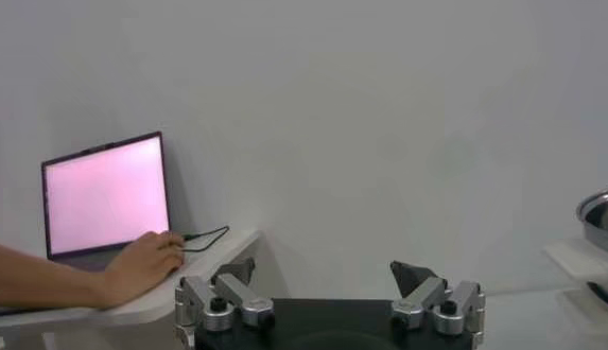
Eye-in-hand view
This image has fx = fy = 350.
### Is the surface at x=157, y=120 less than 180cm from the camera?
Options: No | Yes
Yes

### Distance from camera to the surface at x=159, y=30 minus distance to the surface at x=492, y=75: what is it?
Options: 17.4cm | 11.9cm | 8.1cm
17.4cm

### If I'm looking through this camera, how far away is the surface at x=146, y=181?
Options: 171.3cm | 79.0cm
79.0cm

